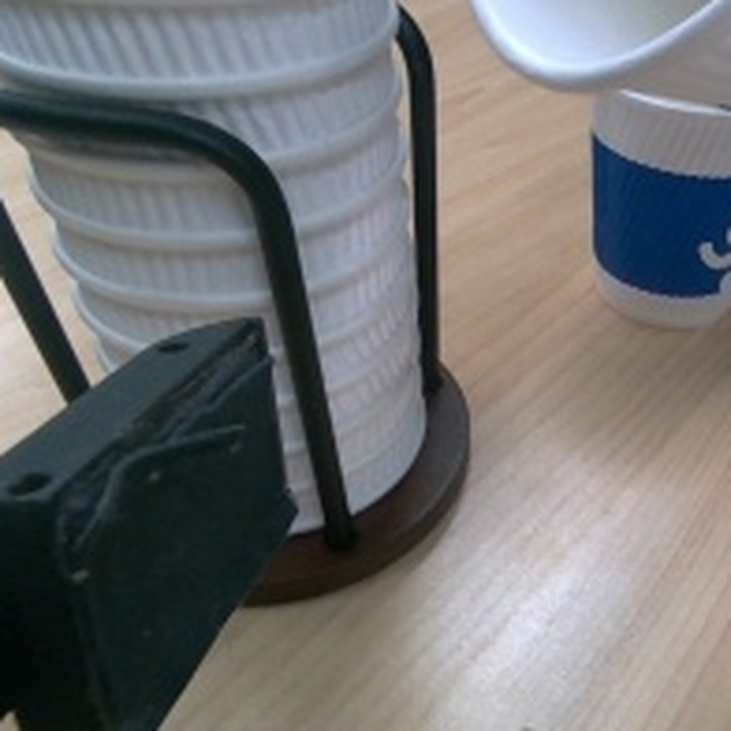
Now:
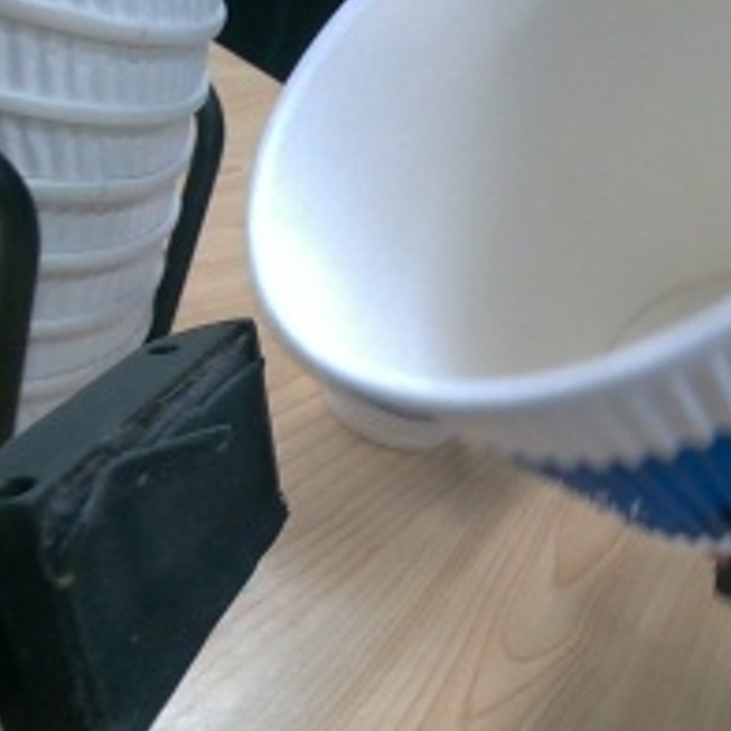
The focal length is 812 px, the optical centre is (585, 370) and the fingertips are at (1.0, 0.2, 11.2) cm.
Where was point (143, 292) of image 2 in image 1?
[396, 231]
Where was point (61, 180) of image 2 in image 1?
[291, 147]
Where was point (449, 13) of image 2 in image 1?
out of view
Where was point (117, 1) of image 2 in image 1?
out of view
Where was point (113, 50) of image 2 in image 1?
[294, 7]
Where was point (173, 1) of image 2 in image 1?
out of view
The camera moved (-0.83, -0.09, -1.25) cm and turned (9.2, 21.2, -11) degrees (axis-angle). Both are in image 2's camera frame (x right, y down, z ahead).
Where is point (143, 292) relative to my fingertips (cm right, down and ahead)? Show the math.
Match in image 1: (396, 231)
Lens distortion: small
Corrected for the turn = (396, 231) rotated by (-9.2, -21.2, 11) degrees = (65, 281)
Parallax in x = 65 - 143 = -78 px
Pixels from centre = 65 - 585 = -520 px
Depth = (focal length * move right - pixels from centre * move ahead) / parallax = (812 * (-0.83) - (-520) * (-1.25)) / (-78) = (-673.96 - 650) / (-78) = -1323.96 / (-78) = 17.0 cm
Right of the camera = (x - centre x) * depth / focal length = (143 - 585) * 17.0 / 812 = -9.3 cm
Down from the camera = (y - centre y) * depth / focal length = (292 - 370) * 17.0 / 812 = -1.6 cm
From the fingertips = (right, down, depth) - fingertips = (-9.3, -1.6, 17.0) - (1.0, 0.2, 11.2) = (-10.3, -1.8, 5.8) cm
If I closed now, would that point be between the fingertips? no
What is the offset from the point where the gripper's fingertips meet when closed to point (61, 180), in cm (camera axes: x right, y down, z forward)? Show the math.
Match in image 1: (291, 147)
Lens distortion: small
Corrected for the turn = (291, 147) rotated by (-9.2, -21.2, 11) degrees = (-48, 156)
Parallax in x = -48 - 61 = -109 px
Pixels from centre = -48 - 585 = -633 px
Depth = (focal length * move right - pixels from centre * move ahead) / parallax = (812 * (-0.83) - (-633) * (-1.25)) / (-109) = (-673.96 - 791.25) / (-109) = -1465.21 / (-109) = 13.4 cm
Right of the camera = (x - centre x) * depth / focal length = (61 - 585) * 13.4 / 812 = -8.6 cm
Down from the camera = (y - centre y) * depth / focal length = (180 - 370) * 13.4 / 812 = -3.1 cm
From the fingertips = (right, down, depth) - fingertips = (-8.6, -3.1, 13.4) - (1.0, 0.2, 11.2) = (-9.6, -3.3, 2.2) cm
If I closed now, would that point be between the fingertips? no
